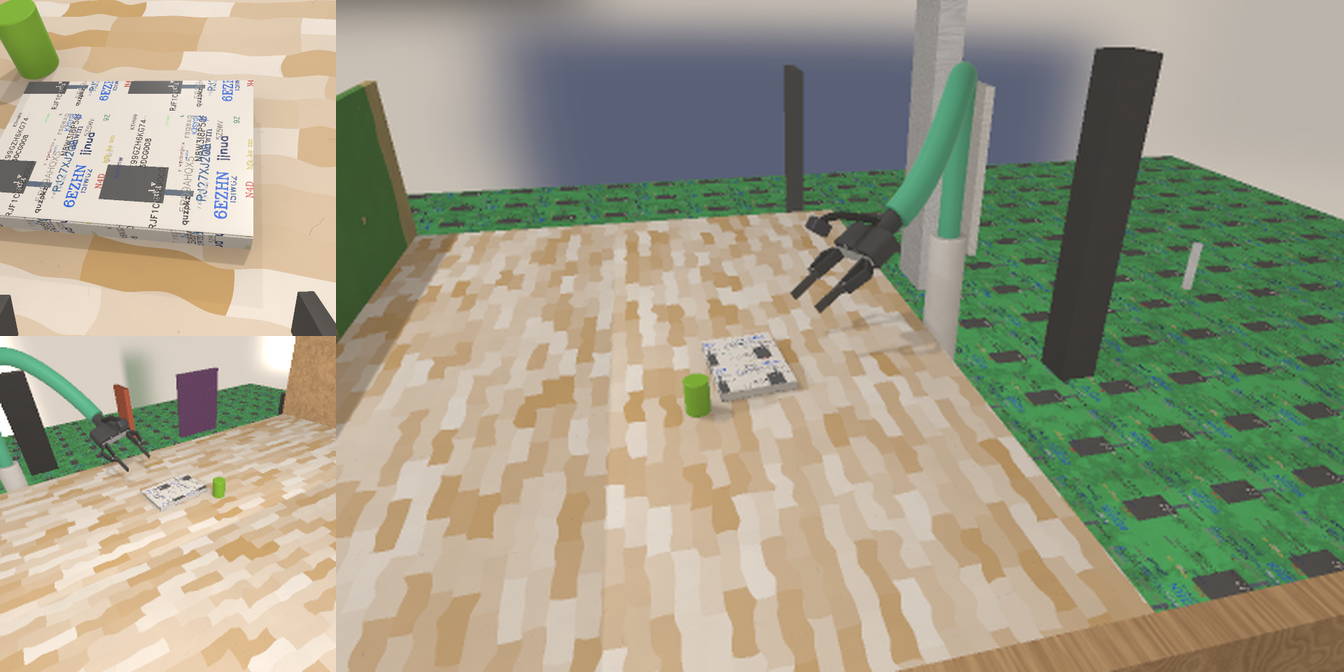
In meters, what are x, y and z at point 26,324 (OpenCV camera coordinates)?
(-0.078, 0.086, 0.191)

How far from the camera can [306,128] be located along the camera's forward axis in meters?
0.247

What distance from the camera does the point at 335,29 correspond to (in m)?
0.304

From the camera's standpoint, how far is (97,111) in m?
0.258

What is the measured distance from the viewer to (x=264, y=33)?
0.312 m

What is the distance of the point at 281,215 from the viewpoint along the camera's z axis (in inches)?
8.38

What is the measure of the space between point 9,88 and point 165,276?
0.223 meters

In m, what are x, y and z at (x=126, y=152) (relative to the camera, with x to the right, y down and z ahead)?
(-0.027, -0.010, 0.233)

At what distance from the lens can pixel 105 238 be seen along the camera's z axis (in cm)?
21.6

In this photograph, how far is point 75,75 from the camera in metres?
0.310

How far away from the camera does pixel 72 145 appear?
24.2cm

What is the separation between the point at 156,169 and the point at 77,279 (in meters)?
0.080

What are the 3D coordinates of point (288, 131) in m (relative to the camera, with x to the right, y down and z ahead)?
(0.082, -0.025, 0.248)

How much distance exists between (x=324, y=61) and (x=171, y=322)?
22.5cm

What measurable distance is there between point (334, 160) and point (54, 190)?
17.8 centimetres

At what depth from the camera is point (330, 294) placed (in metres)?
0.185
